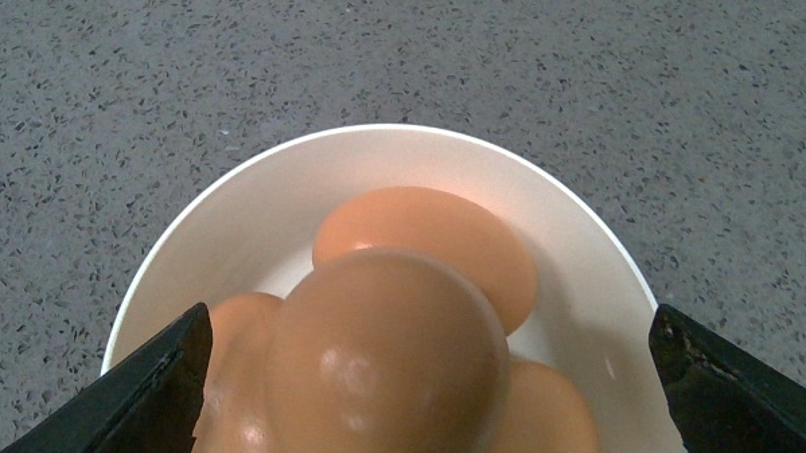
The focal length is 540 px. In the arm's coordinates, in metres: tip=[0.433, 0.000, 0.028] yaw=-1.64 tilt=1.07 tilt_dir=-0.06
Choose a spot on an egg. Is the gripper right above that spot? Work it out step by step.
Egg: at (439, 225)
Where the gripper would land: (418, 319)
Offset right in the picture ~ 0.006 m
Offset up in the picture ~ 0.027 m
Picture right, in the arm's axes = (cos(yaw), sin(yaw)) = (cos(-1.64), sin(-1.64)) = (-0.069, -0.998)
Picture up, in the arm's axes = (-sin(yaw), cos(yaw)) = (0.998, -0.069)
Move = offset right * picture right + offset up * picture up = 0.006 * (-0.069, -0.998) + 0.027 * (0.998, -0.069) = (0.027, -0.008) m
Target = tip + move = (0.433, 0.000) + (0.027, -0.008) = (0.460, -0.008) m
Length of the move = sqrt(0.027**2 + (-0.008)**2) = 0.028 m
Lined up (within 0.02 m)? 0.028 >= 0.02, so no
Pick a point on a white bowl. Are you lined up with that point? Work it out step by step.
White bowl: at (242, 238)
Where the gripper would land: (418, 319)
Offset right in the picture ~ -0.041 m
Offset up in the picture ~ 0.026 m
Picture right, in the arm's axes = (cos(yaw), sin(yaw)) = (cos(-1.64), sin(-1.64)) = (-0.069, -0.998)
Picture up, in the arm's axes = (-sin(yaw), cos(yaw)) = (0.998, -0.069)
Move = offset right * picture right + offset up * picture up = -0.041 * (-0.069, -0.998) + 0.026 * (0.998, -0.069) = (0.029, 0.039) m
Target = tip + move = (0.433, 0.000) + (0.029, 0.039) = (0.462, 0.039) m
Length of the move = sqrt(0.029**2 + 0.039**2) = 0.049 m
Lined up (within 0.02 m)? 0.049 >= 0.02, so no
